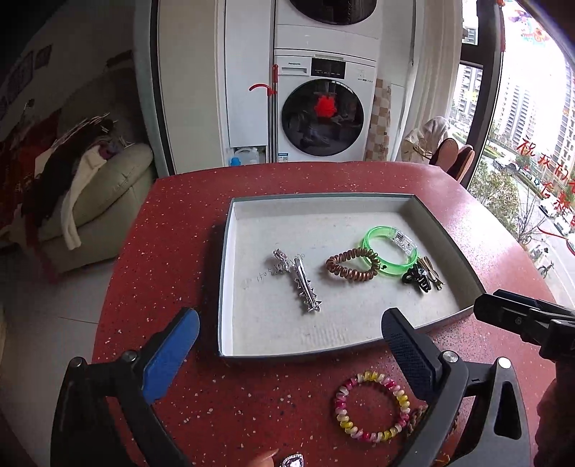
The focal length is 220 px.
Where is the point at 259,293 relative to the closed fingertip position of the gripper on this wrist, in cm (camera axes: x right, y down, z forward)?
(-3.1, 1.5, 9.3)

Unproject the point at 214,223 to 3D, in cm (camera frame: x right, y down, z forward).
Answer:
(-10.9, -3.3, 30.9)

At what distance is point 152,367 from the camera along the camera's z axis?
0.06m

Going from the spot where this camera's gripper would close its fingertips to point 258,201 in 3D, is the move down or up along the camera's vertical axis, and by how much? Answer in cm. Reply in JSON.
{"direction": "up", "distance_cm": 9.5}

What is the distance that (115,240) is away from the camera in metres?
0.74

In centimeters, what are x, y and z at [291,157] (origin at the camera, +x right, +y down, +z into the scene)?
(1.1, -53.9, 129.0)

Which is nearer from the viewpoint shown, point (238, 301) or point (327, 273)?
point (238, 301)

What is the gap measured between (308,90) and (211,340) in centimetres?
124.9

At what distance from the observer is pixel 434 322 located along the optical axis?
16.3cm

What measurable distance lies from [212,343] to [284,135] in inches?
48.51

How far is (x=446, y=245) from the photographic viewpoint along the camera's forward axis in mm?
254

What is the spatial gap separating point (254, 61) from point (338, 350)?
4.251ft

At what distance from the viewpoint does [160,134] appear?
2.673 feet

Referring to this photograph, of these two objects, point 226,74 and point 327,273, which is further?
point 226,74

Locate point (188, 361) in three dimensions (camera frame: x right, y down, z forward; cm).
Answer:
(-9.4, 10.7, 17.0)

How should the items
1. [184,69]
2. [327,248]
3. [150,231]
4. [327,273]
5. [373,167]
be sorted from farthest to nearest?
[184,69] > [373,167] > [150,231] > [327,248] > [327,273]

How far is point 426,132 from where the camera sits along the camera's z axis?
86.3 centimetres

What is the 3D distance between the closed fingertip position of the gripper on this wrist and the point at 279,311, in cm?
8.4

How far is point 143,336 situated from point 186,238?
0.15 m

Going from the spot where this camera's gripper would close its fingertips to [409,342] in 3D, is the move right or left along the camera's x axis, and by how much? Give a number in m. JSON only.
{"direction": "right", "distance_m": 0.050}

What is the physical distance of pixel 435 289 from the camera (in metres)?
0.23

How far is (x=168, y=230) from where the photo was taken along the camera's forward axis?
29.9cm

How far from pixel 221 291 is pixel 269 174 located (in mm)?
294

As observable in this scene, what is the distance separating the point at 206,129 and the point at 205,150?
109 mm

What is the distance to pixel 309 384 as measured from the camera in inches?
6.36

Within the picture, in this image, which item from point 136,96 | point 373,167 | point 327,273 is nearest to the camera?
point 327,273
